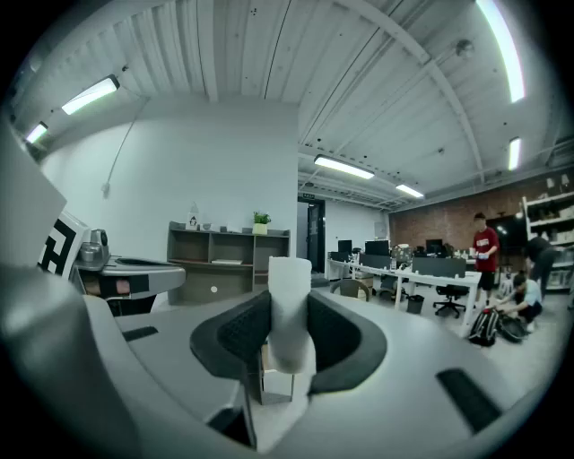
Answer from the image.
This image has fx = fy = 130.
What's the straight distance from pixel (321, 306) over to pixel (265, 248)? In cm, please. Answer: Just about 99.3 cm.
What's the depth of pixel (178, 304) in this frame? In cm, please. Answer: That's 75.2 cm.
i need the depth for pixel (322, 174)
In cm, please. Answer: It's roughly 292.8 cm from the lens.
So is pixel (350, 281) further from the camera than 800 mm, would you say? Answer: yes
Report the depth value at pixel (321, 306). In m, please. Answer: About 0.087 m from the camera.
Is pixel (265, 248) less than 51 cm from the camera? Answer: no
